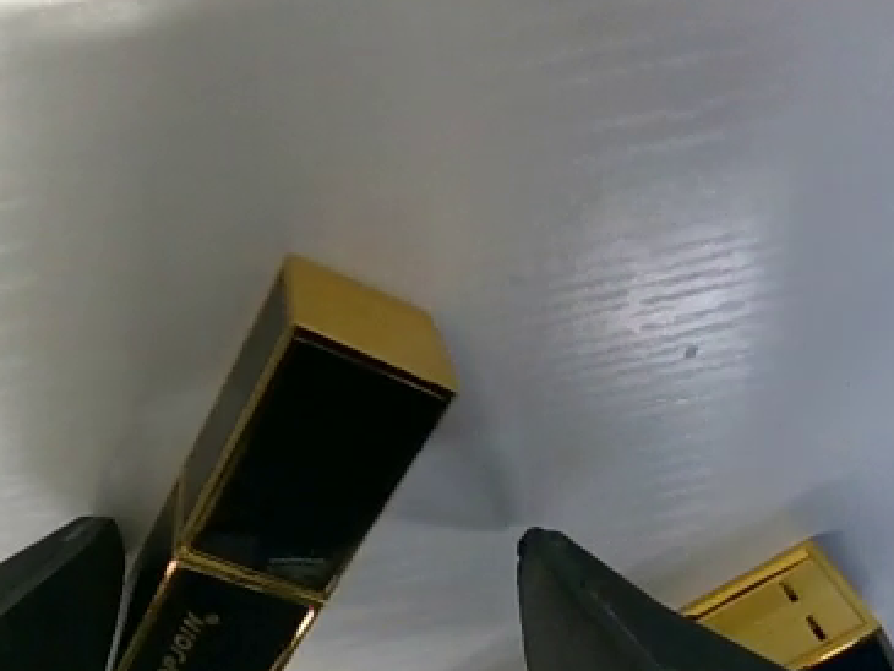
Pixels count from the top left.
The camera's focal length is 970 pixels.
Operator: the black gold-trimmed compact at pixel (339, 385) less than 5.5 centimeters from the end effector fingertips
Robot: Yes.
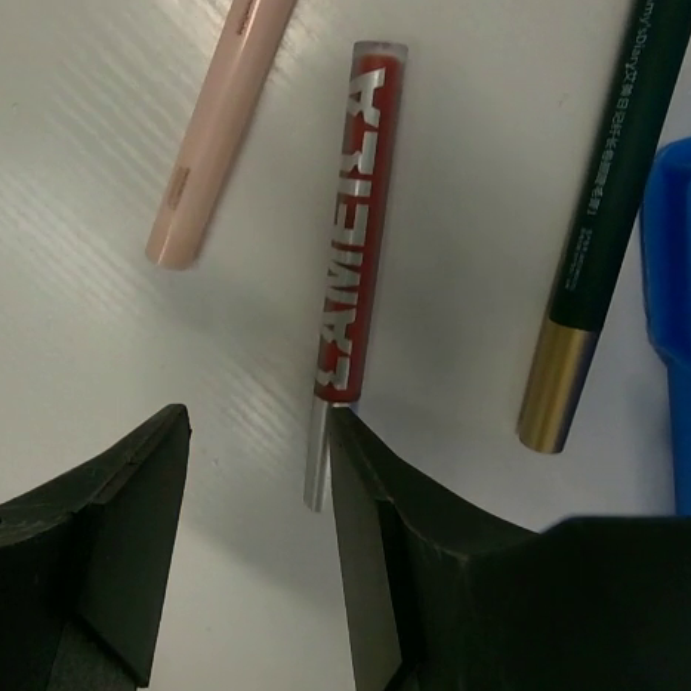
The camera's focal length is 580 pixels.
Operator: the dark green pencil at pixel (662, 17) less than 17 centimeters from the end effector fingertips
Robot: Yes.
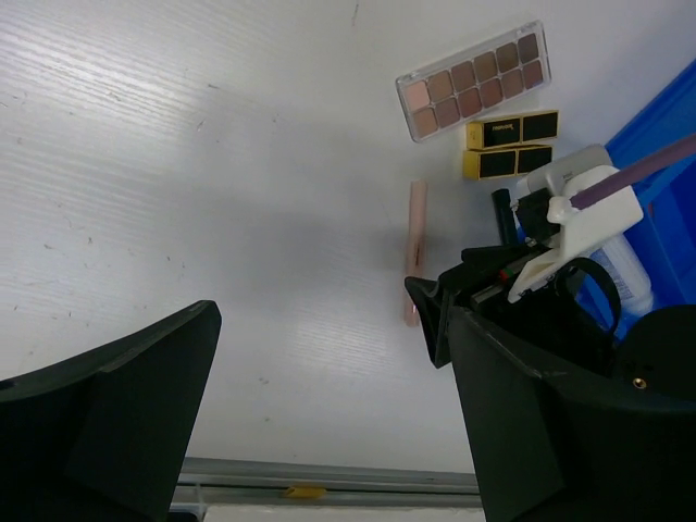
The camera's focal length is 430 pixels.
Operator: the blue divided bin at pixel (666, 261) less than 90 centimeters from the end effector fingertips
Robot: Yes.
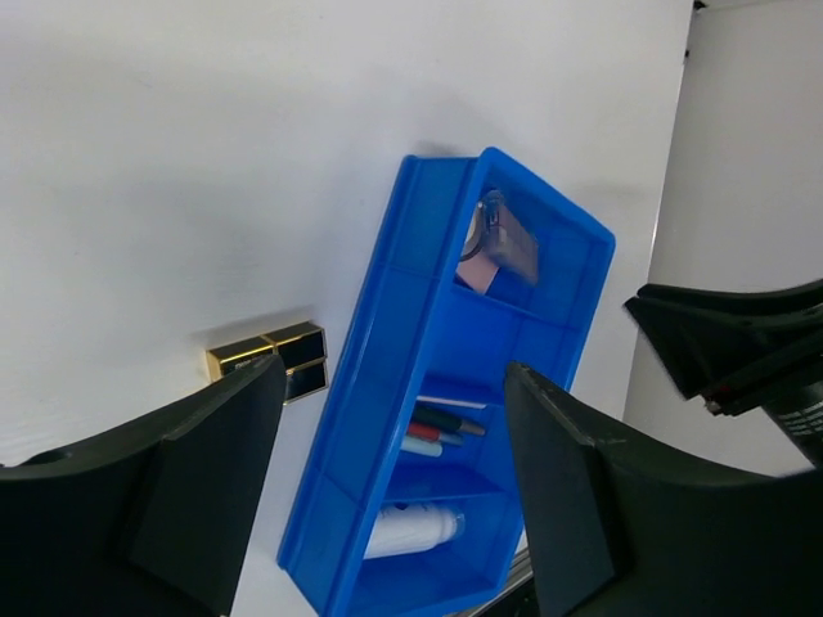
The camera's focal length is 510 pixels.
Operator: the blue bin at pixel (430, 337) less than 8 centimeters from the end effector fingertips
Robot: No.
